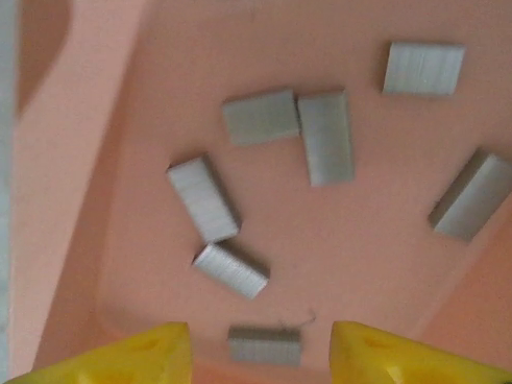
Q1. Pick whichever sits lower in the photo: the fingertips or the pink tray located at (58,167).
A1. the fingertips

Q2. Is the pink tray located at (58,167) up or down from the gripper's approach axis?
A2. up

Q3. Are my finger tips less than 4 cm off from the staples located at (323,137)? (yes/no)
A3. no

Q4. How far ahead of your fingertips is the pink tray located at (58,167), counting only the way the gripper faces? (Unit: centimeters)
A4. approximately 2.4 cm

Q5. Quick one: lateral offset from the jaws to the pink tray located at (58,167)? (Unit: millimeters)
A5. 49 mm left

